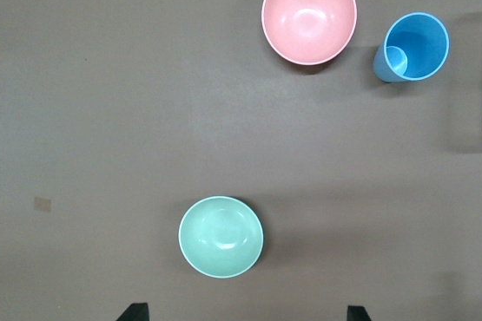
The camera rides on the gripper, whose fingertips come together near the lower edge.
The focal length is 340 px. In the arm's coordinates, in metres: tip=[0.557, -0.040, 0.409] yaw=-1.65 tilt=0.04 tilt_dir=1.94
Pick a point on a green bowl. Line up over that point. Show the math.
Green bowl: at (220, 238)
Spot straight below the gripper: (272, 193)
Offset right in the picture ≈ -0.090 m
Offset up in the picture ≈ -0.076 m
Picture right, in the arm's axes = (cos(yaw), sin(yaw)) = (cos(-1.65), sin(-1.65)) = (-0.079, -0.997)
Picture up, in the arm's axes = (-sin(yaw), cos(yaw)) = (0.997, -0.079)
Move = offset right * picture right + offset up * picture up = -0.090 * (-0.079, -0.997) + (-0.076) * (0.997, -0.079) = (-0.069, 0.096) m
Goal = tip + move = (0.557, -0.040) + (-0.069, 0.096) = (0.488, 0.056) m
Length of the move = sqrt((-0.069)^2 + 0.096^2) = 0.118 m
Lined up to begin with (within 0.02 m)? 0.118 >= 0.02, so no
